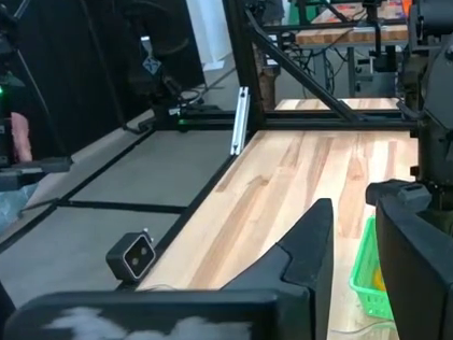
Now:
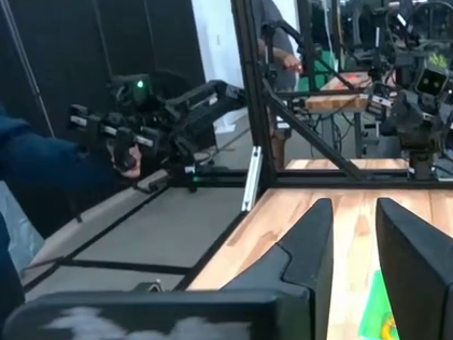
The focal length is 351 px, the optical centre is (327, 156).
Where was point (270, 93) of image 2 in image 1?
[255, 27]
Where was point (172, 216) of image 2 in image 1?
[165, 157]
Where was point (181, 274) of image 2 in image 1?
[174, 214]
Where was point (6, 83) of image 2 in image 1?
out of view
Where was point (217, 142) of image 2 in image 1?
[206, 80]
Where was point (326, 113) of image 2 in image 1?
[318, 48]
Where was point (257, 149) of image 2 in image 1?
[244, 89]
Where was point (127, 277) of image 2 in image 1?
[123, 217]
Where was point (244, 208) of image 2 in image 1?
[233, 151]
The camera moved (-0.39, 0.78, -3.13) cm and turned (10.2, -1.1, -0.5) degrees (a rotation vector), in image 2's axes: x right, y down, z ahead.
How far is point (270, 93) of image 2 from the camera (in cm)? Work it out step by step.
Match in image 1: (255, 27)
Lens distortion: small
Corrected for the turn = (255, 27) rotated by (-10.2, 1.1, 0.5) degrees = (266, 94)
Shift in x = 266 − 270 = -4 px, too small to triangulate
Estimated depth ≈ 77.3 cm
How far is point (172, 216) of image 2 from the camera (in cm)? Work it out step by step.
Match in image 1: (165, 157)
Lens distortion: small
Corrected for the turn = (165, 157) rotated by (-10.2, 1.1, 0.5) degrees = (170, 218)
Shift in x = 170 − 172 = -2 px, too small to triangulate
Estimated depth ≈ 259.1 cm
